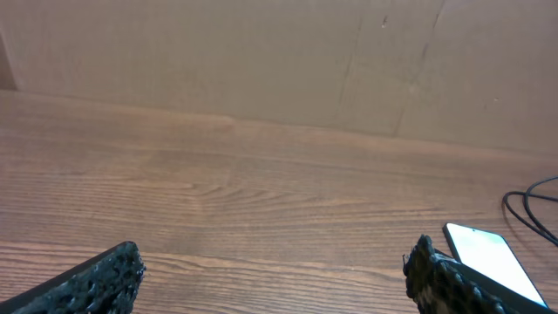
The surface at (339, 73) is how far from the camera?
58.4 centimetres
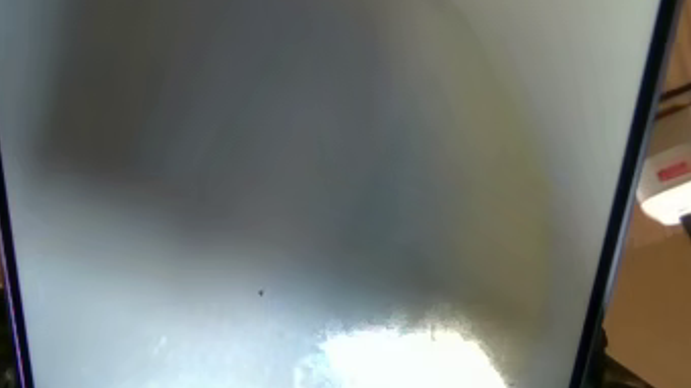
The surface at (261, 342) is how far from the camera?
8.4 centimetres
